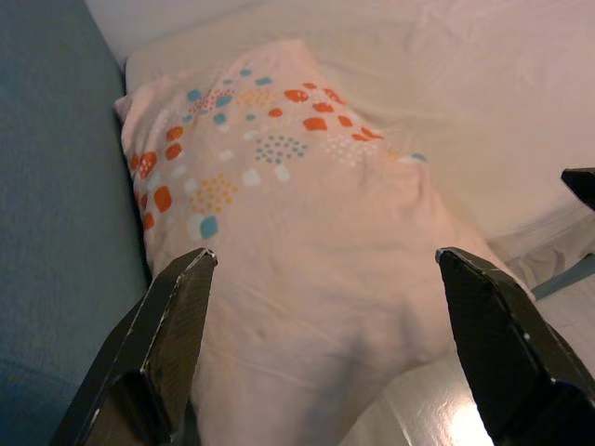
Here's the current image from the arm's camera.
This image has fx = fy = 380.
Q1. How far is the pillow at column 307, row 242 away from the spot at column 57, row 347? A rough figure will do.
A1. Best guess: 23 cm.

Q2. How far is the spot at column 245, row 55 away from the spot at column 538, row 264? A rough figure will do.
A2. Best guess: 60 cm.

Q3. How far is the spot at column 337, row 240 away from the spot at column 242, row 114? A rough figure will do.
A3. Best guess: 24 cm.

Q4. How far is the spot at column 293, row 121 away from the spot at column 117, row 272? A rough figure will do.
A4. Best guess: 28 cm.

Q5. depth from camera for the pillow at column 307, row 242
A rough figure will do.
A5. That's 39 cm.

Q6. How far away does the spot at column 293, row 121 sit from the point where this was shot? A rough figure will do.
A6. I'd estimate 50 cm.

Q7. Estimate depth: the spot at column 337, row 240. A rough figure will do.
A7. Around 39 cm.

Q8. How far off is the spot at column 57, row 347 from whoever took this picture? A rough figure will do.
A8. 23 cm, roughly.

